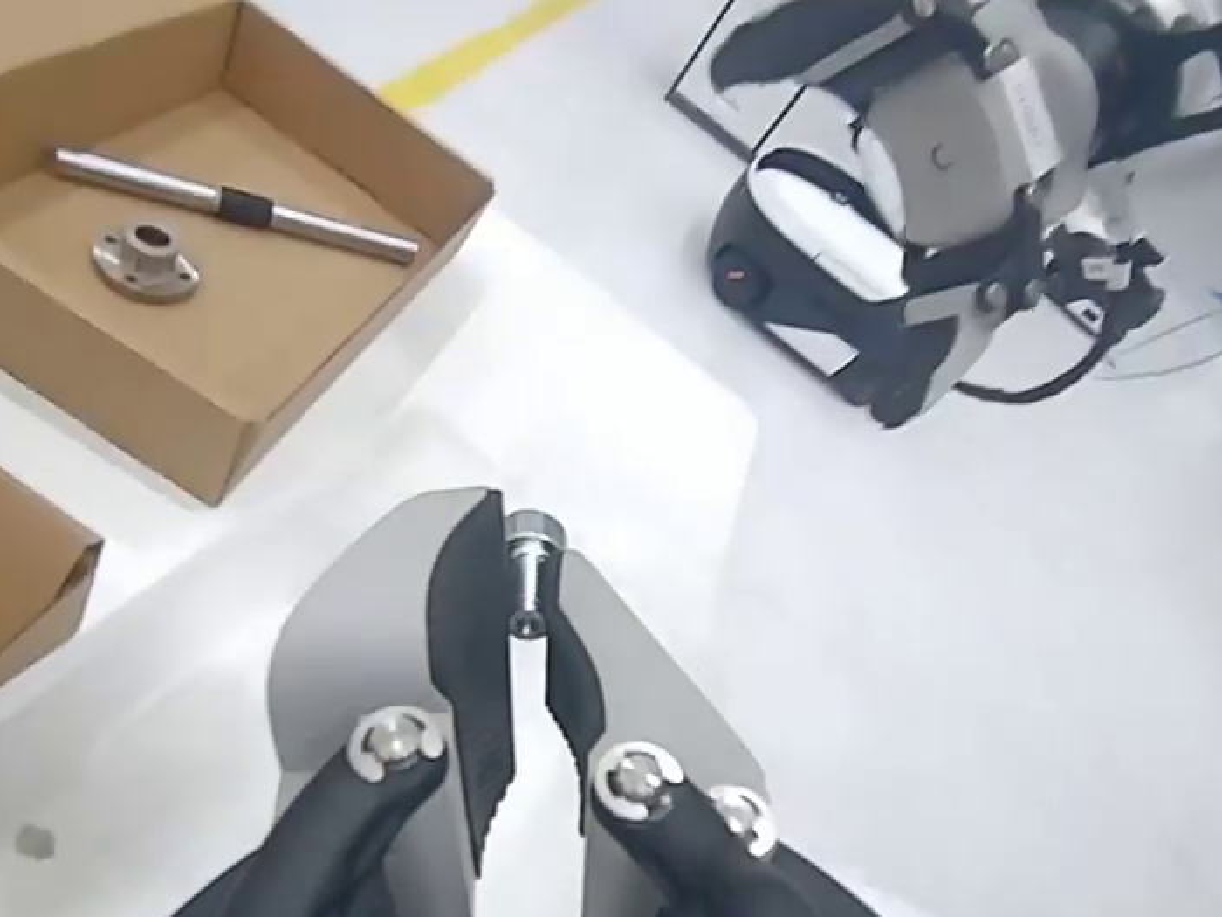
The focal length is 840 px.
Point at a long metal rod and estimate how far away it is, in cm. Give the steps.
Location: (248, 210)
Opposite edges: (52, 159), (418, 252)
Size in pixels = sqrt((418 - 52)^2 + (252 - 159)^2) = 378 px
True size ≈ 23.5 cm
Depth = focal length * true size / size in pixels = 840 * 23.5 / 378 = 52.2 cm
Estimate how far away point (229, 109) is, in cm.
59.6
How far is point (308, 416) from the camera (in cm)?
48.8
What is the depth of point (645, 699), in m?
0.10
